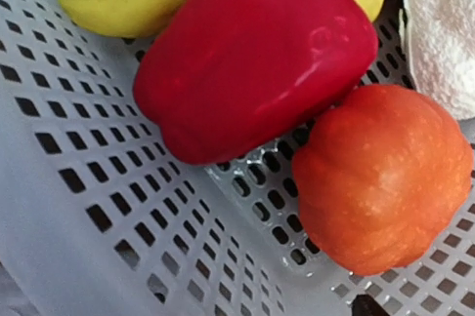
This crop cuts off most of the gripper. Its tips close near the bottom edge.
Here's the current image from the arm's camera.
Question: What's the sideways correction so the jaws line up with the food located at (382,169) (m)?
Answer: right 0.039 meters

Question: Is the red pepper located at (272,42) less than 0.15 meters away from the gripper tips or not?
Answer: yep

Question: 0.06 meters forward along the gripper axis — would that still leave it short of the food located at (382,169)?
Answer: nope

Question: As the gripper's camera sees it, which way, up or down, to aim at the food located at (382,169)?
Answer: up

